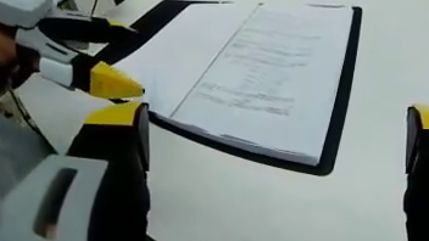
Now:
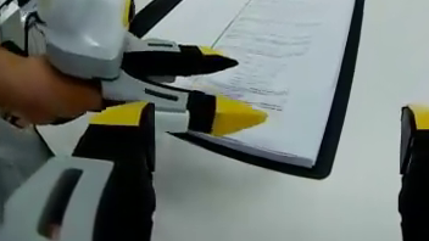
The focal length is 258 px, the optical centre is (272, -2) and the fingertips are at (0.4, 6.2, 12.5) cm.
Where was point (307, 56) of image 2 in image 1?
[310, 67]
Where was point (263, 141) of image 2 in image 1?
[269, 141]
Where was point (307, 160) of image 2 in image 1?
[312, 158]
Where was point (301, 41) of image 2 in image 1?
[304, 53]
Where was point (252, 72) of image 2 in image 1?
[259, 79]
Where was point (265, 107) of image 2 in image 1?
[272, 112]
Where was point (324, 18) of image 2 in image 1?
[324, 32]
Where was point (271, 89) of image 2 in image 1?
[277, 95]
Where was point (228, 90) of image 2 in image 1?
[237, 96]
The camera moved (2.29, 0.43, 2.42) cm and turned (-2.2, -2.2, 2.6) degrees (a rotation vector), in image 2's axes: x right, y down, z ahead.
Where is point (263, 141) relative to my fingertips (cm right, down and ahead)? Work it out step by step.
In image 1: (269, 141)
Lens distortion: too large to triangulate
Depth ≈ 21.1 cm
Right of the camera ≈ -0.8 cm
Down from the camera ≈ 13.1 cm
Offset = (right, down, depth) - fingertips = (-0.8, 13.1, 21.1) - (0.4, 6.2, 12.5) = (-1.2, 6.9, 8.6) cm
Would closing now pinch that exact spot? no
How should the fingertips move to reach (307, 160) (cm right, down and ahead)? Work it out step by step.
In image 1: (312, 158)
Lens distortion: too large to triangulate
Depth ≈ 18.7 cm
Right of the camera ≈ 3.0 cm
Down from the camera ≈ 13.7 cm
Offset = (right, down, depth) - fingertips = (3.0, 13.7, 18.7) - (0.4, 6.2, 12.5) = (2.6, 7.5, 6.2) cm
Would closing now pinch that exact spot? no
